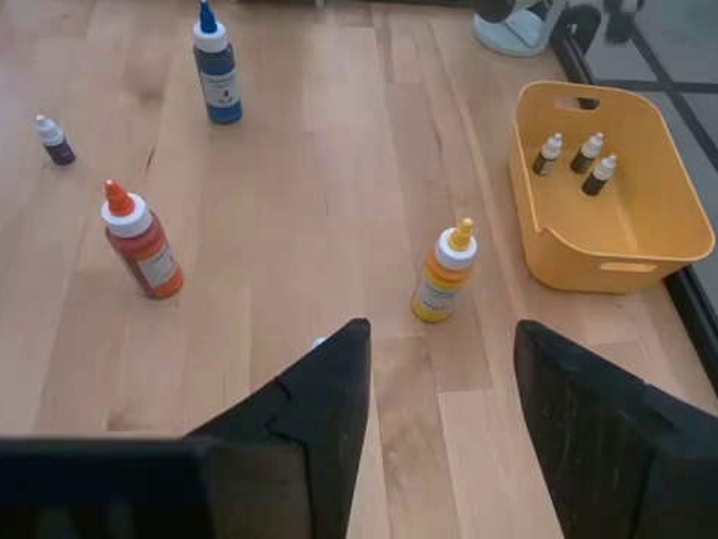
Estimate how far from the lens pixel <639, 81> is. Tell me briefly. That's 202.1cm.
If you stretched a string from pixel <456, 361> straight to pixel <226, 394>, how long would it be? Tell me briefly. That's roughly 17.8cm.
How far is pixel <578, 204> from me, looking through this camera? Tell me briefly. Pixel <578, 204> sits about 48.2cm away.
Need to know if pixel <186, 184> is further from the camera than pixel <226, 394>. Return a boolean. true
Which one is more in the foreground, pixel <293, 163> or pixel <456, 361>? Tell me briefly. It looks like pixel <456, 361> is nearer.
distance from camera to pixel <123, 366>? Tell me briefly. Approximately 36.9cm.
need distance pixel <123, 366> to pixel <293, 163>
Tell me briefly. approx 23.6cm
